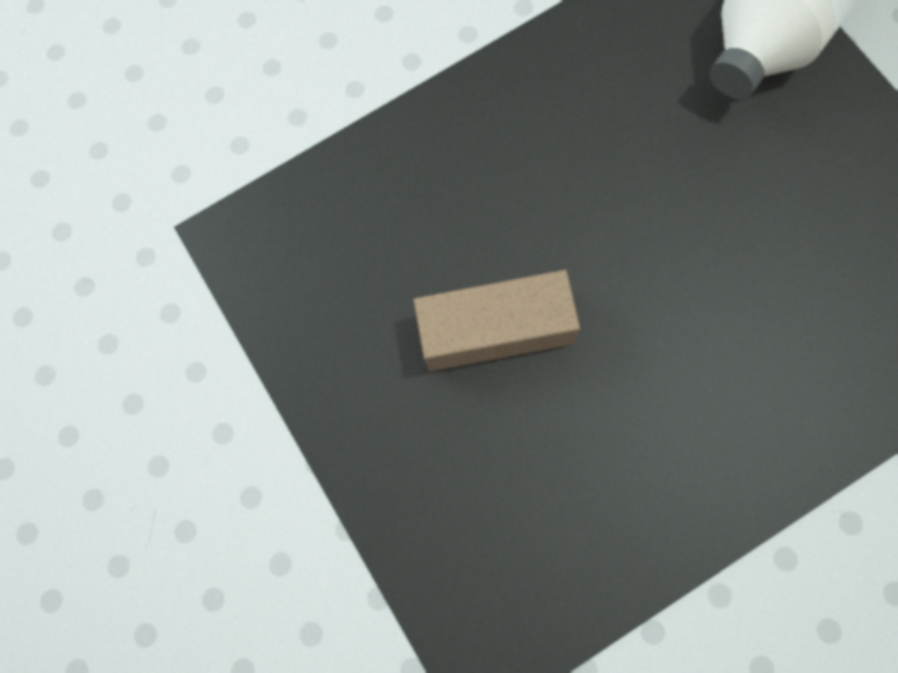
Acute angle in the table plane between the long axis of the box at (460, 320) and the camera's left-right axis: 10 deg
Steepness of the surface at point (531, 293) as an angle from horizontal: 0 deg
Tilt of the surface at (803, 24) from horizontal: 48 deg
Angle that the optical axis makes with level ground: 76 deg
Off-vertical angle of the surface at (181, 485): 90 deg
